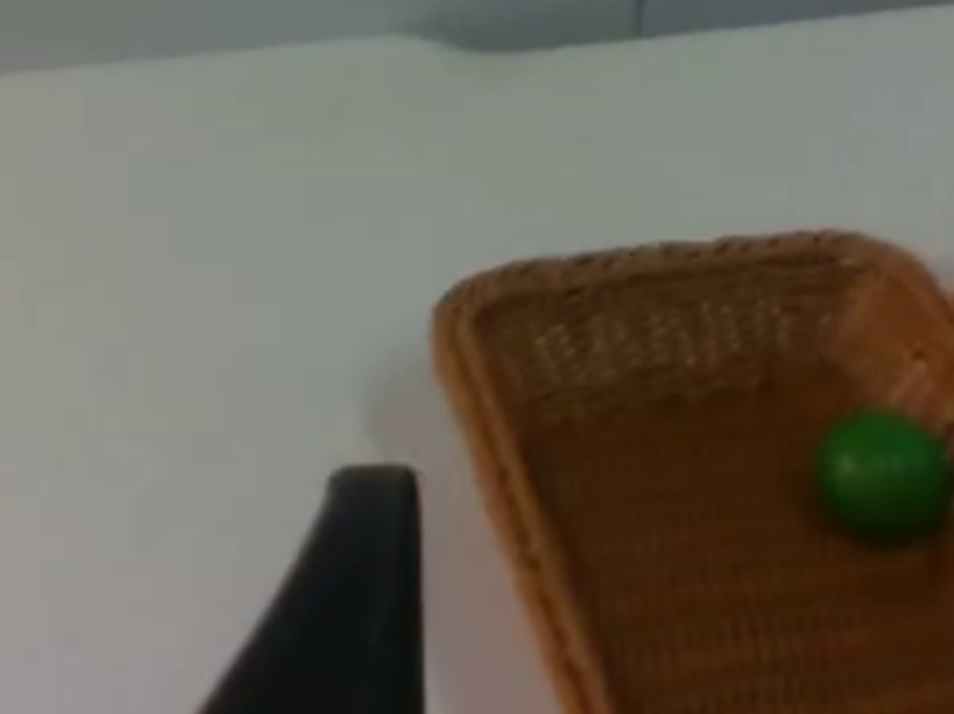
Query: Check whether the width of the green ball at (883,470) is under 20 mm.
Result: No.
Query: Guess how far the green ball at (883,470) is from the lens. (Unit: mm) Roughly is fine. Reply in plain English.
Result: Estimated at 560 mm.
